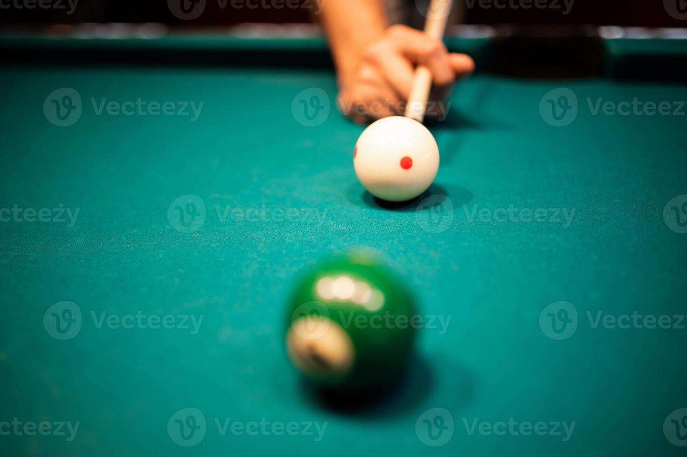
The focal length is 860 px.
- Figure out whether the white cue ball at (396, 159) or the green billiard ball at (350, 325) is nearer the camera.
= green billiard ball
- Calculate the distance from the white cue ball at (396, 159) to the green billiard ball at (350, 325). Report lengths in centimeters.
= 18.4
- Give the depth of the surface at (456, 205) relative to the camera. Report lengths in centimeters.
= 56.4
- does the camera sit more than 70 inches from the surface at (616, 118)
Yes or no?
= no
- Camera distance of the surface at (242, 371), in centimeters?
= 40.4
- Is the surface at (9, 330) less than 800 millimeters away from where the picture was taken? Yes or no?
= yes
